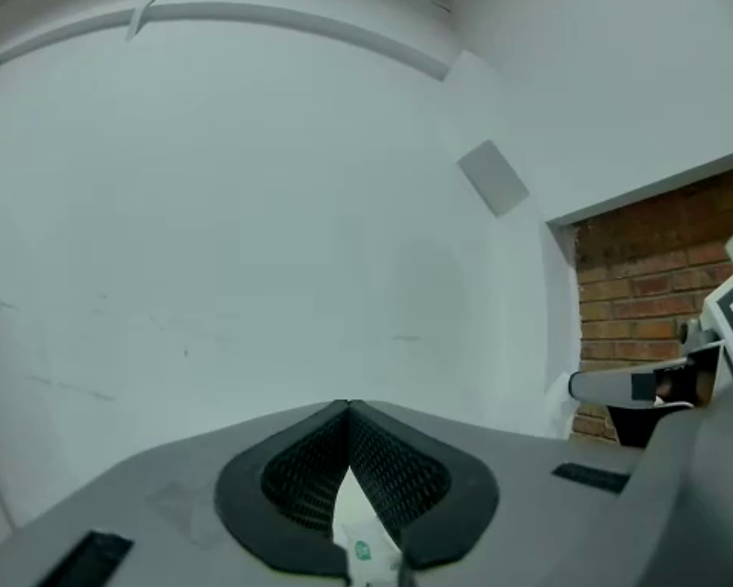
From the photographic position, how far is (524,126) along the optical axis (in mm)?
610

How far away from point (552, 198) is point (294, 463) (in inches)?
33.03

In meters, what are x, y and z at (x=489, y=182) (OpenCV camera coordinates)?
(0.398, -0.351, 0.664)

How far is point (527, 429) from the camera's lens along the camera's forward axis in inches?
21.13

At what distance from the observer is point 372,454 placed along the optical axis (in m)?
0.080

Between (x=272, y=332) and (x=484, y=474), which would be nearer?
(x=484, y=474)

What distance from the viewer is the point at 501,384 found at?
2.102 ft

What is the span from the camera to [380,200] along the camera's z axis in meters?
0.551

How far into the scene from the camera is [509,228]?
2.245 ft

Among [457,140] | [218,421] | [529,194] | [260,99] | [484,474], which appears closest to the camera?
[484,474]

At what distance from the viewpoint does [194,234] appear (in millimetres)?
374

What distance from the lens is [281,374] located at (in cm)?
42.0

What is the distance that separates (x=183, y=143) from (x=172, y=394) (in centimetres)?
53.3

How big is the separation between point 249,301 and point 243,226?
15.3cm

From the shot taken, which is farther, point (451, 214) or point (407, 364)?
point (451, 214)

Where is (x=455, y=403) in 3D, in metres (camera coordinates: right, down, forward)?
(0.243, 0.295, 0.582)

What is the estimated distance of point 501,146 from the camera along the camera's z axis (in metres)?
0.581

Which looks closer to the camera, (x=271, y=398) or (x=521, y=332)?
(x=271, y=398)

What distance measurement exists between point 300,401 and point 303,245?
1.052 feet

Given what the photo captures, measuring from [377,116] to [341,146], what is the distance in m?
0.190

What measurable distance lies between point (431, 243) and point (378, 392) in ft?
1.289

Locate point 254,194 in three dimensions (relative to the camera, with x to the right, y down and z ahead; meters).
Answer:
(-0.232, -0.209, 0.429)

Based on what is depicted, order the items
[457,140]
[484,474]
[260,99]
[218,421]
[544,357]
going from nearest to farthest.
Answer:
[484,474] < [218,421] < [260,99] < [544,357] < [457,140]
